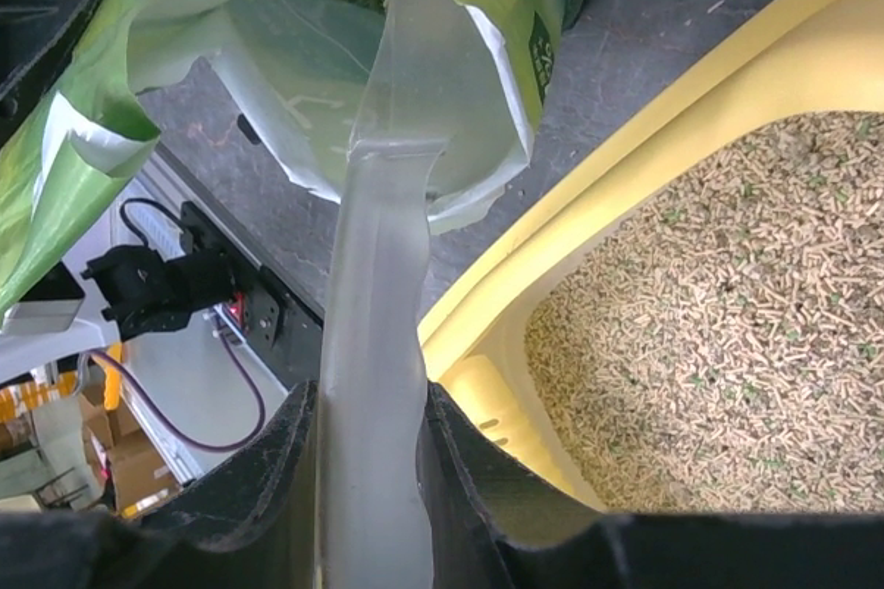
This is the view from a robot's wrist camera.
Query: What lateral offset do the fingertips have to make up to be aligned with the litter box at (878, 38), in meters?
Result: right: 0.106
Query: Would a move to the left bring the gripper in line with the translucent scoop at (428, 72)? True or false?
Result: False.
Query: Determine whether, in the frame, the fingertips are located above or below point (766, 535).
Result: Above.
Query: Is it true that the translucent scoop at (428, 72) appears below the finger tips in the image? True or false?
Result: False.
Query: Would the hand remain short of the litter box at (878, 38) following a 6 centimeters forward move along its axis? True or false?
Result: False.
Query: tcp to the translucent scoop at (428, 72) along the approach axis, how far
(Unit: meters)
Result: 0.070
